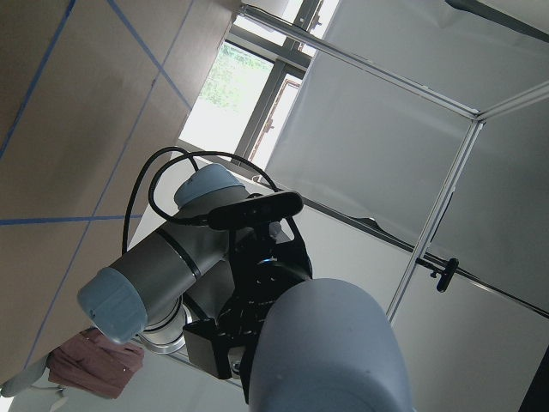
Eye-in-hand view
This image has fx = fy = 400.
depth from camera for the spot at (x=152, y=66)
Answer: approximately 85.2 centimetres
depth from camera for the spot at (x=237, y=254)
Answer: approximately 37.5 centimetres
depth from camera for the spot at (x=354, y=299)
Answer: approximately 22.1 centimetres
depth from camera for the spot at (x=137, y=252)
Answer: approximately 42.4 centimetres
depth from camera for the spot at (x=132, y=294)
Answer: approximately 39.2 centimetres
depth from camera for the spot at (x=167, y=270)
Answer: approximately 41.4 centimetres
